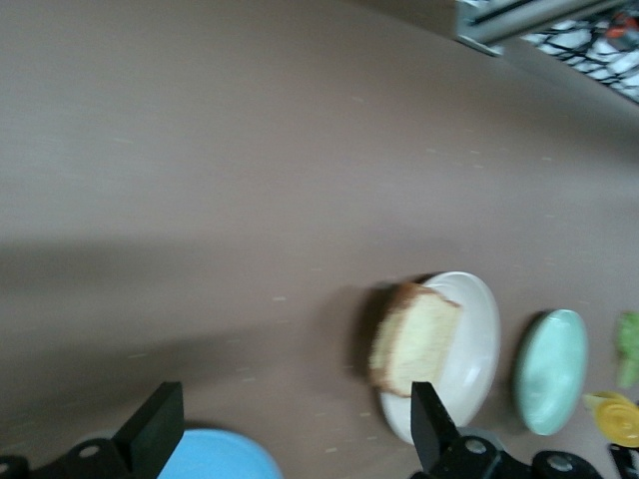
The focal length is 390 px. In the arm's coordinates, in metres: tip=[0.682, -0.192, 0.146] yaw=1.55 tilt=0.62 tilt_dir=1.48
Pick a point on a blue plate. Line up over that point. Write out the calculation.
Blue plate: at (207, 453)
Going straight down, the gripper lands at: (191, 308)
Error right in the image ≈ 0.001 m
Error up in the image ≈ -0.112 m
Image right, in the arm's axes = (cos(yaw), sin(yaw)) = (cos(1.55), sin(1.55)) = (0.021, 1.000)
Image up, in the arm's axes = (-sin(yaw), cos(yaw)) = (-1.000, 0.021)
Move = error right · image right + error up · image up = 0.001 · (0.021, 1.000) + (-0.112) · (-1.000, 0.021) = (0.112, -0.001) m
Goal = tip + move = (0.682, -0.192) + (0.112, -0.001) = (0.794, -0.193) m
Distance to move = √(0.112² + (-0.001)²) = 0.112 m
Already lined up (within 0.02 m)? 0.112 ≥ 0.02, so no
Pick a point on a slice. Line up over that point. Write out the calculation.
Slice: at (415, 333)
Going straight down, the gripper lands at: (191, 308)
Error right in the image ≈ 0.191 m
Error up in the image ≈ -0.050 m
Image right, in the arm's axes = (cos(yaw), sin(yaw)) = (cos(1.55), sin(1.55)) = (0.021, 1.000)
Image up, in the arm's axes = (-sin(yaw), cos(yaw)) = (-1.000, 0.021)
Move = error right · image right + error up · image up = 0.191 · (0.021, 1.000) + (-0.050) · (-1.000, 0.021) = (0.054, 0.190) m
Goal = tip + move = (0.682, -0.192) + (0.054, 0.190) = (0.736, -0.002) m
Distance to move = √(0.054² + 0.190²) = 0.198 m
Already lined up (within 0.02 m)? 0.198 ≥ 0.02, so no
